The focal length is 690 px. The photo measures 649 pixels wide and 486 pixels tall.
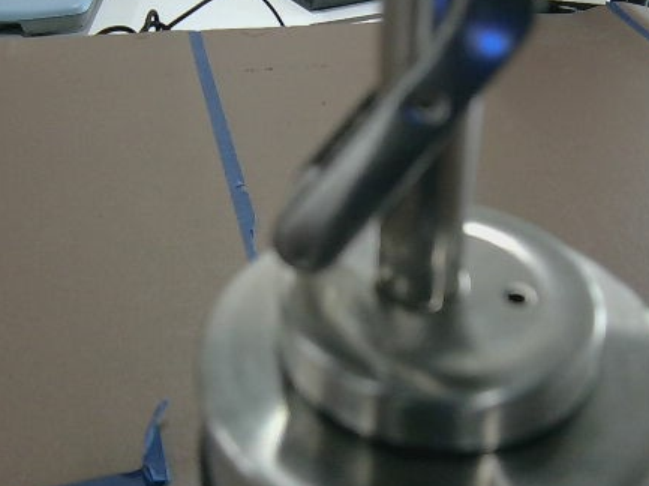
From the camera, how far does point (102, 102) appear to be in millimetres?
467

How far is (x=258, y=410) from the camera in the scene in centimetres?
12.8

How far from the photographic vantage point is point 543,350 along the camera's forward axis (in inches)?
4.85

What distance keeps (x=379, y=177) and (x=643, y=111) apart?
0.46 m

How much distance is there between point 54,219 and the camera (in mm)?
368

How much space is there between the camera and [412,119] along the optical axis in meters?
0.11

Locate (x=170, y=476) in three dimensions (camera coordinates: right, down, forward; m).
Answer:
(-0.057, 0.085, 0.259)

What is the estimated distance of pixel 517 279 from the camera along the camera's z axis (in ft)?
0.45

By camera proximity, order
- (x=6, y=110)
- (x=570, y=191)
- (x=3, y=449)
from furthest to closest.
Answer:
(x=6, y=110)
(x=570, y=191)
(x=3, y=449)

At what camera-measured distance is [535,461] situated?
4.69 inches

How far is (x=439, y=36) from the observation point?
0.350ft

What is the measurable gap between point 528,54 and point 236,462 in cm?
52.6

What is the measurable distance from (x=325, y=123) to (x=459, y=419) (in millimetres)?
366

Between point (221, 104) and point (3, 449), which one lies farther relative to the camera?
point (221, 104)

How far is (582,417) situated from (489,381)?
0.82 inches

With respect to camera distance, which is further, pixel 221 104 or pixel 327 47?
pixel 327 47

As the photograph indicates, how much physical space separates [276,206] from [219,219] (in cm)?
3.4

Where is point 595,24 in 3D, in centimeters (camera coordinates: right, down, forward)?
(25.2, -20.3, 63.4)

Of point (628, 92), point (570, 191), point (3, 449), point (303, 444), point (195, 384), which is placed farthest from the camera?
point (628, 92)

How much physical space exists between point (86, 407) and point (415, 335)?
0.20 meters

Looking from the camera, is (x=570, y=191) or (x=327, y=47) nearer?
(x=570, y=191)

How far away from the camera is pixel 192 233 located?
36.7 centimetres

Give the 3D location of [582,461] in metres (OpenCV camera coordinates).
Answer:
(0.044, 0.037, 0.119)
